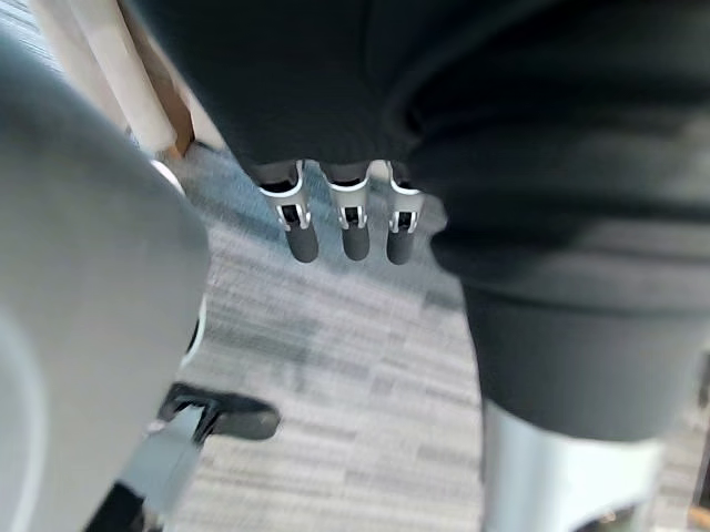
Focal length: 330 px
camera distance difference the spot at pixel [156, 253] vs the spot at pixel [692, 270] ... 5.5 cm
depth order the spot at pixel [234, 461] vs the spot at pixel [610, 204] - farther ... The spot at pixel [234, 461]
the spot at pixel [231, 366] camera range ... 56.0 cm
